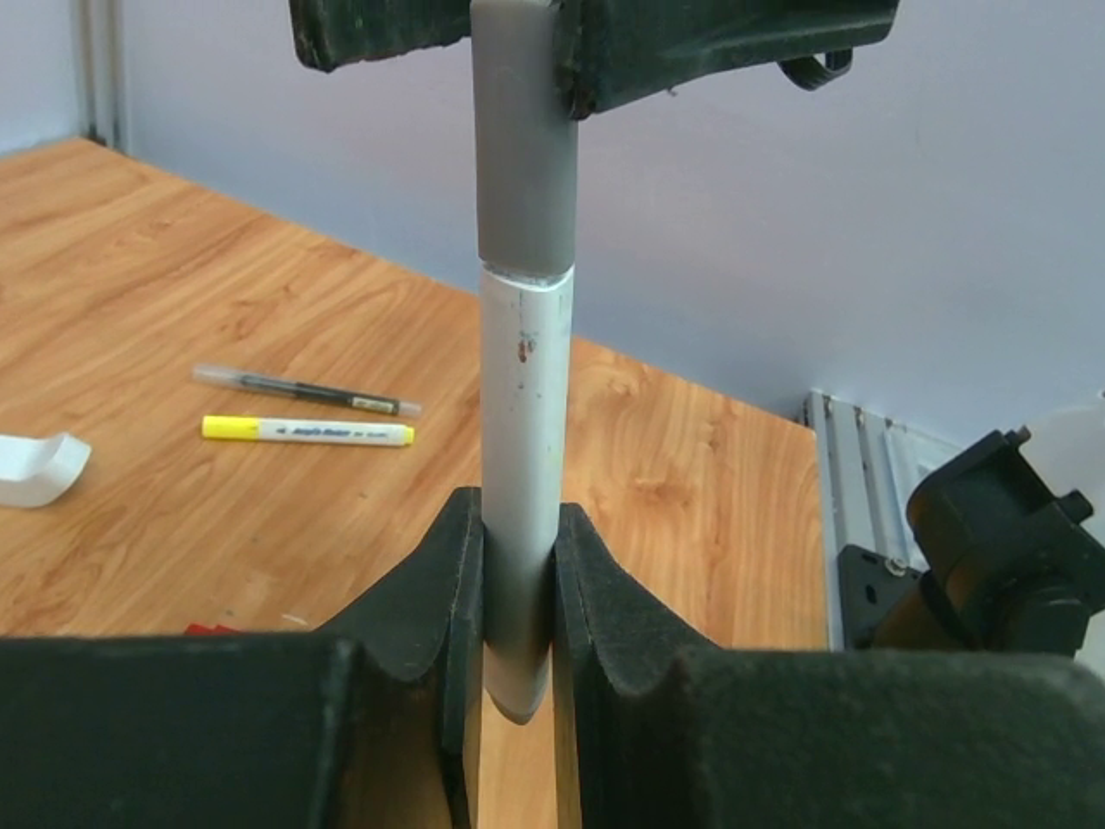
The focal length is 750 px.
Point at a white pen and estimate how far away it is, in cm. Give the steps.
Pixel: (223, 427)
Opposite edges: (201, 427), (413, 435)
Span in pixels = sqrt((413 - 201)**2 + (435 - 427)**2) = 212 px
Actual span ~ 12.1 cm
Distance from the camera = focal length * actual span / span in pixels = 750 * 12.1 / 212 = 42.8 cm
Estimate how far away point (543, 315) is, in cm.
9.5
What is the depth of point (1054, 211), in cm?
54.9
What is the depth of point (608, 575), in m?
0.099
